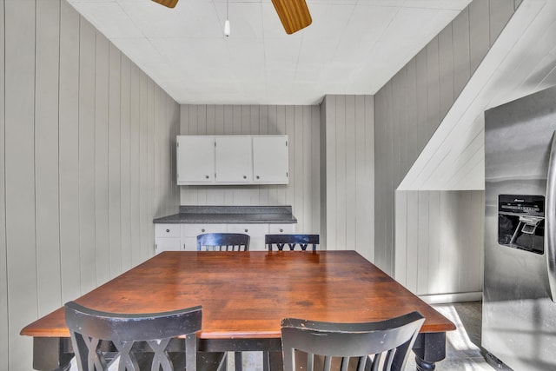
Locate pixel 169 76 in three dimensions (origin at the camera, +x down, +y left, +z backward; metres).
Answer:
(-1.19, 1.17, -2.75)

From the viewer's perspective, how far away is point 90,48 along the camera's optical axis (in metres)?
1.91

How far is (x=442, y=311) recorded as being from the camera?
2.62 m

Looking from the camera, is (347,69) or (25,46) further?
(347,69)

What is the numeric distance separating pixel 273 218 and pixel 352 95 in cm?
192

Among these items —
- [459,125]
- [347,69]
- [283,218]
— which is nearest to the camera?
[459,125]

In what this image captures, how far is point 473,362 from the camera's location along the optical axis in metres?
1.90

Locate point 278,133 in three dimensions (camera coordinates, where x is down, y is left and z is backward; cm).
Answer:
(-77, -1, -374)

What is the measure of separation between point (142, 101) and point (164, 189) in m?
1.12

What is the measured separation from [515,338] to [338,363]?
4.26ft

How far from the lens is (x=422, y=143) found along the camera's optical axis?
2.27 m

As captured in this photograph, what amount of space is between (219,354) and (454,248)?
2801 millimetres

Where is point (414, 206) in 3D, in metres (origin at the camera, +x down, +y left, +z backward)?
(0.23, -1.53, -2.82)

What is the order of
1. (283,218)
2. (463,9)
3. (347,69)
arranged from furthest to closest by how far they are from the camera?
(283,218) > (347,69) > (463,9)

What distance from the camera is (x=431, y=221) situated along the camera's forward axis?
2.83 metres

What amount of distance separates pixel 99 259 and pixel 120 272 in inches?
13.4

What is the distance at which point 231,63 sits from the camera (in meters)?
2.46

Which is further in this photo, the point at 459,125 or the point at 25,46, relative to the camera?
the point at 459,125

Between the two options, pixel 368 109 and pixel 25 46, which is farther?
pixel 368 109

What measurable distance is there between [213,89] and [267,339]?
2.88 m

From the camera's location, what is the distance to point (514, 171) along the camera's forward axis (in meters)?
1.58

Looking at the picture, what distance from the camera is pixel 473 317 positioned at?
8.25ft

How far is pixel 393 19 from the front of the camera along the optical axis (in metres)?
1.84
